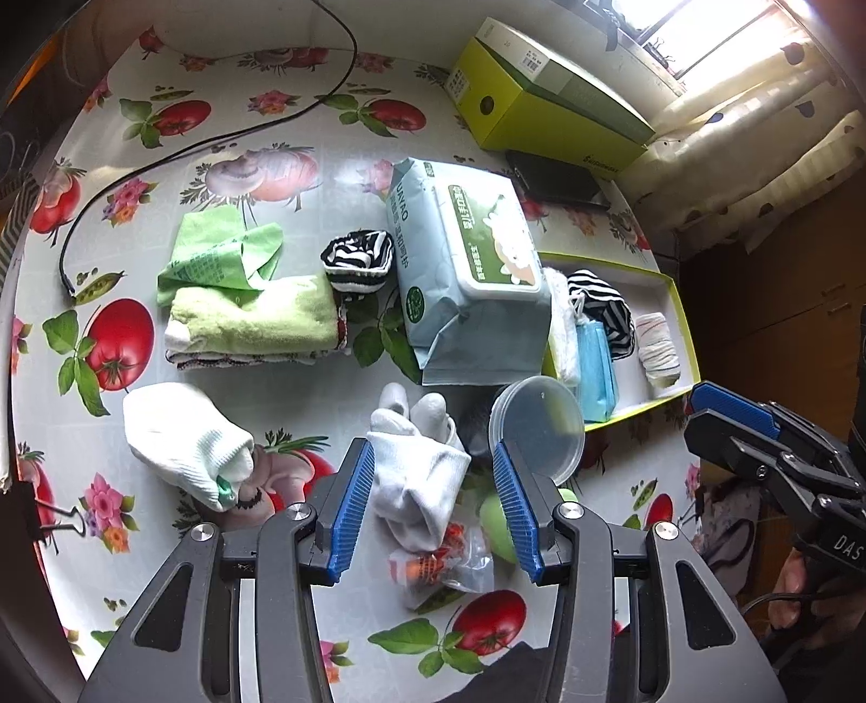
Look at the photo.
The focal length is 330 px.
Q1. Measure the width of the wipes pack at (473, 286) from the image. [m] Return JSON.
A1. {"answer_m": 0.097}

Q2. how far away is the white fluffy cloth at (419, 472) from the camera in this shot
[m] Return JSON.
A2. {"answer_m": 0.169}

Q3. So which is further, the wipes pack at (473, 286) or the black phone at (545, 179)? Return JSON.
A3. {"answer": "black phone"}

